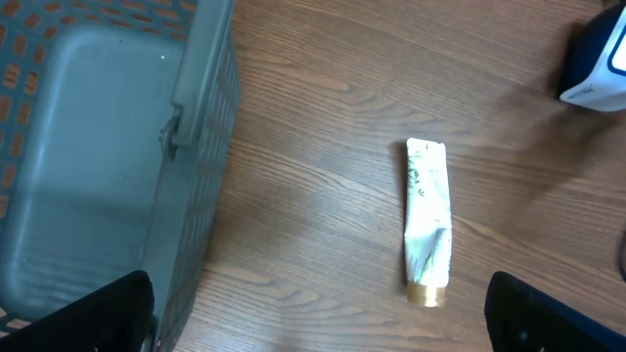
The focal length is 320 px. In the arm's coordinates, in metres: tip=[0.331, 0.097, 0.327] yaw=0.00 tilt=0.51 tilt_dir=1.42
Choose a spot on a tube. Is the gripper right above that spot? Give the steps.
Tube: pixel (428, 220)
Going straight down, the gripper lands at: (292, 212)
Error right in the image: about 0.171 m
Error up in the image: about -0.006 m
Image right, in the arm's axes = (cos(yaw), sin(yaw)) = (cos(0.00), sin(0.00)) = (1.000, 0.000)
Image up, in the arm's axes = (-sin(yaw), cos(yaw)) = (0.000, 1.000)
Move = error right * image right + error up * image up = 0.171 * (1.000, 0.000) + (-0.006) * (0.000, 1.000) = (0.171, -0.006) m
Goal = tip + move = (0.331, 0.097) + (0.171, -0.006) = (0.502, 0.091) m
Distance to move = sqrt(0.171^2 + (-0.006)^2) = 0.171 m
Lined up (within 0.02 m)? 0.171 >= 0.02, so no
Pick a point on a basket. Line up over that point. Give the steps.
Basket: pixel (98, 166)
Going straight down, the gripper lands at: (292, 212)
Error right in the image: about -0.248 m
Error up in the image: about 0.057 m
Image right, in the arm's axes = (cos(yaw), sin(yaw)) = (cos(0.00), sin(0.00)) = (1.000, 0.000)
Image up, in the arm's axes = (-sin(yaw), cos(yaw)) = (0.000, 1.000)
Move = error right * image right + error up * image up = -0.248 * (1.000, 0.000) + 0.057 * (0.000, 1.000) = (-0.248, 0.057) m
Goal = tip + move = (0.331, 0.097) + (-0.248, 0.057) = (0.083, 0.154) m
Distance to move = sqrt((-0.248)^2 + 0.057^2) = 0.254 m
Already lined up (within 0.02 m)? 0.254 >= 0.02, so no
